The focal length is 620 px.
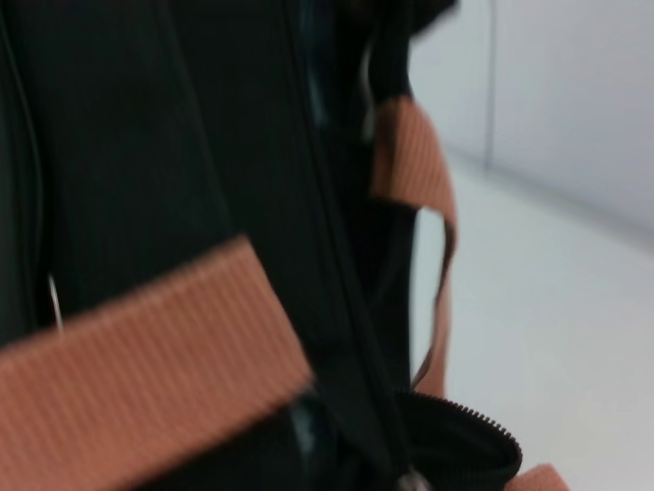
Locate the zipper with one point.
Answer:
(470,419)

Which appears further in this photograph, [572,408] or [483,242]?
[483,242]

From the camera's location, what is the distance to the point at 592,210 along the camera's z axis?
1.757ft

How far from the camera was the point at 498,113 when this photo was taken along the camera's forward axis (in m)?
0.59

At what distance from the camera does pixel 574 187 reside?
1.783 ft

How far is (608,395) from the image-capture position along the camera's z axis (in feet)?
1.20

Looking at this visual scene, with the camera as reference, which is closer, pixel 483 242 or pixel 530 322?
pixel 530 322

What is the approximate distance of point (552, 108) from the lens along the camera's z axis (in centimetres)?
53.7

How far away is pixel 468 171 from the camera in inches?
26.00

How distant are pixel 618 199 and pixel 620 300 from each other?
0.335 feet

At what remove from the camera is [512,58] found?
21.94 inches

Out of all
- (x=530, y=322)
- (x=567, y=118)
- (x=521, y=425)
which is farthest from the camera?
(x=567, y=118)

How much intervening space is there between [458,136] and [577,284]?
23.8 cm

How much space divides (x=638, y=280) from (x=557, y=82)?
17.7 centimetres

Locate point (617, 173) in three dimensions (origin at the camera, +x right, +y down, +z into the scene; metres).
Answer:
(0.228, -0.059, 0.501)

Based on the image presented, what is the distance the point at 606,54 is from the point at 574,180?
11.0cm

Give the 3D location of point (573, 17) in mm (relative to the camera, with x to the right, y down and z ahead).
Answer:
(188, -180, 490)

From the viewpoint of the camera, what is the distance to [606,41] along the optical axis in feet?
1.55
